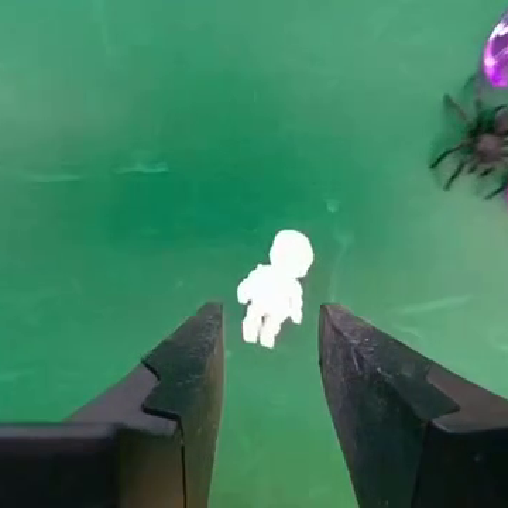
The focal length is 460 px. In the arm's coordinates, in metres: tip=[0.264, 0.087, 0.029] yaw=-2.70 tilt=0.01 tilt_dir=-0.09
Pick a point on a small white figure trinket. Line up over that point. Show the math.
Small white figure trinket: pixel (274, 299)
Going straight down, the gripper lands at: (271, 270)
Error right in the picture ≈ 0.001 m
Error up in the picture ≈ -0.009 m
Picture right, in the arm's axes = (cos(yaw), sin(yaw)) = (cos(-2.70), sin(-2.70)) = (-0.904, -0.427)
Picture up, in the arm's axes = (-sin(yaw), cos(yaw)) = (0.427, -0.904)
Move = error right × picture right + error up × picture up = 0.001 × (-0.904, -0.427) + (-0.009) × (0.427, -0.904) = (-0.005, 0.008) m
Target = tip + move = (0.264, 0.087) + (-0.005, 0.008) = (0.259, 0.095) m
Length of the move = √((-0.005)² + 0.008²) = 0.009 m
Already lined up (within 0.02 m)? 0.009 < 0.02, so yes
